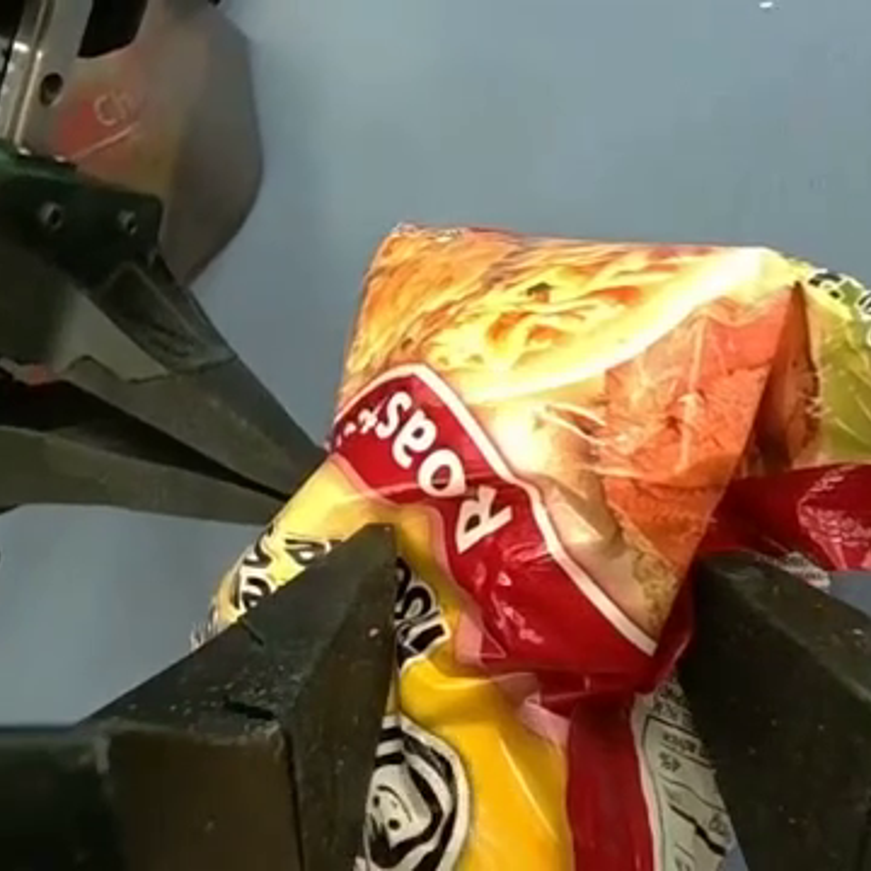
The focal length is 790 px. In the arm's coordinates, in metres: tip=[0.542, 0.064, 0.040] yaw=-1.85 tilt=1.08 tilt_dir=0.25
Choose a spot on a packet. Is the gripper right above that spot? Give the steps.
Packet: pixel (632, 407)
Where the gripper would land: (549, 562)
Error right in the image ~ 0.023 m
Error up in the image ~ 0.009 m
Image right, in the arm's axes = (cos(yaw), sin(yaw)) = (cos(-1.85), sin(-1.85)) = (-0.276, -0.961)
Image up, in the arm's axes = (-sin(yaw), cos(yaw)) = (0.961, -0.276)
Move = error right * image right + error up * image up = 0.023 * (-0.276, -0.961) + 0.009 * (0.961, -0.276) = (0.002, -0.025) m
Goal = tip + move = (0.542, 0.064) + (0.002, -0.025) = (0.544, 0.039) m
Distance to move = sqrt(0.002**2 + (-0.025)**2) = 0.025 m
Lined up (within 0.02 m)? 0.025 >= 0.02, so no
